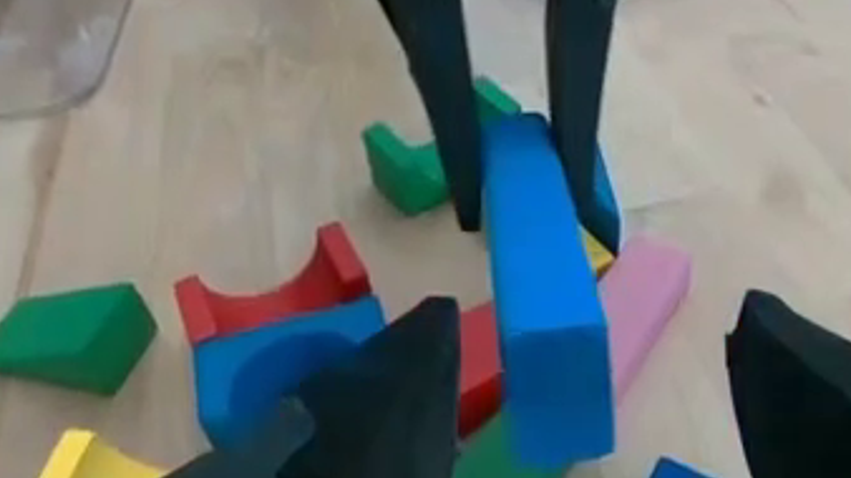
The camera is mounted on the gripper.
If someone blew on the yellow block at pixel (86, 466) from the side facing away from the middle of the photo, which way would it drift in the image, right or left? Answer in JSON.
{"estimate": "right"}
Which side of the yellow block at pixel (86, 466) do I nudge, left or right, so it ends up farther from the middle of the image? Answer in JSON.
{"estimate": "right"}
